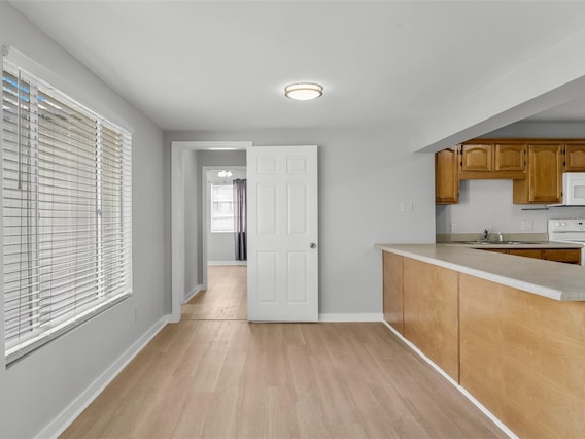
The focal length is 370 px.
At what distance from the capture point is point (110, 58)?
2324mm

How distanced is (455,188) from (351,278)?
1677 mm

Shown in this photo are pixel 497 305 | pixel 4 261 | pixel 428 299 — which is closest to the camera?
pixel 4 261

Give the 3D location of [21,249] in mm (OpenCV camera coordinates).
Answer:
(-1384, 155, 1843)

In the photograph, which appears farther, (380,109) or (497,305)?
(380,109)

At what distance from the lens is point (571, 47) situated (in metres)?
2.12

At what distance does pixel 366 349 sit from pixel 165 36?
2967 millimetres

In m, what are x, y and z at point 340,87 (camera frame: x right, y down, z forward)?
(0.37, -1.04, 2.95)

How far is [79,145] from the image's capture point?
249cm

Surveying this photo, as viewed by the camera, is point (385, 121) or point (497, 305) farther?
point (385, 121)

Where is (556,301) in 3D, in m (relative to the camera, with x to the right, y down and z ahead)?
(1.23, 0.38, 1.78)

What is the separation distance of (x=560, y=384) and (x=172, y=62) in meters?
2.77

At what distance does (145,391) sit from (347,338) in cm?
198

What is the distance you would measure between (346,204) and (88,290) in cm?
283

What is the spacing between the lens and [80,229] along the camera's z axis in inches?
97.5

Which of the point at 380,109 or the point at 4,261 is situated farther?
the point at 380,109

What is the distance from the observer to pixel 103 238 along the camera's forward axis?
2832mm

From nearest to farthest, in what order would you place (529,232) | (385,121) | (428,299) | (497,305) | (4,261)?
1. (4,261)
2. (497,305)
3. (428,299)
4. (385,121)
5. (529,232)

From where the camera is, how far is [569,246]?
439 centimetres

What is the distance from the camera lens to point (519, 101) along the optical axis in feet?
8.27

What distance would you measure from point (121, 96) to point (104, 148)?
1.64 feet

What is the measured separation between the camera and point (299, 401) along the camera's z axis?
96.9 inches

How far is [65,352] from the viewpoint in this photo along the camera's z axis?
7.14 ft
